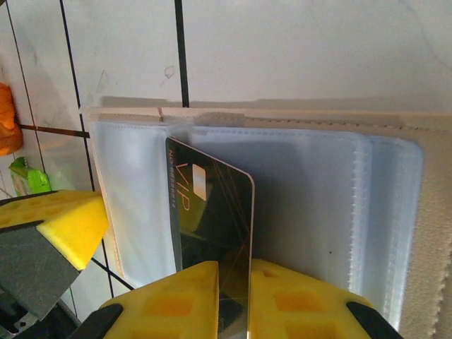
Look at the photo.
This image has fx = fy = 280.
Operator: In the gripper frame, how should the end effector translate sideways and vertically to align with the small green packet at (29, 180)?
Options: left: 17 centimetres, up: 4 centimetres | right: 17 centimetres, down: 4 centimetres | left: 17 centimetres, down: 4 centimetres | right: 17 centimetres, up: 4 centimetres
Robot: left: 17 centimetres, down: 4 centimetres
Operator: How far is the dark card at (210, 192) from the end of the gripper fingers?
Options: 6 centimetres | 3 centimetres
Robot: 3 centimetres
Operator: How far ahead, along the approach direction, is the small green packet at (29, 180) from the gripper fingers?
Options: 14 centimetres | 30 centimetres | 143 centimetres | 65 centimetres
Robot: 14 centimetres
